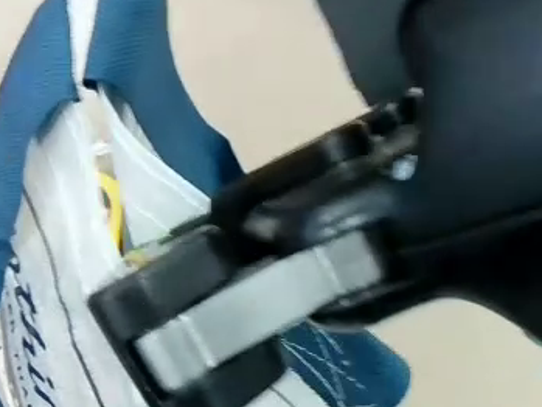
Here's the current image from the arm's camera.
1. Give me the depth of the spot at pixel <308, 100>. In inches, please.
Looks like 19.8 inches.
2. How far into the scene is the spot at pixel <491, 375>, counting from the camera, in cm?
Estimated at 49.6 centimetres.
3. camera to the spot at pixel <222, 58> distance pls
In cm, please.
48.3 centimetres or so.
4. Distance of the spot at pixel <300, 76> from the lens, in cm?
Around 50.9 centimetres.
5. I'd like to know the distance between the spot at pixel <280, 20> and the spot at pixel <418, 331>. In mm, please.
The distance is about 315 millimetres.
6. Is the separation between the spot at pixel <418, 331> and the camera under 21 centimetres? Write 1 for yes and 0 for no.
0
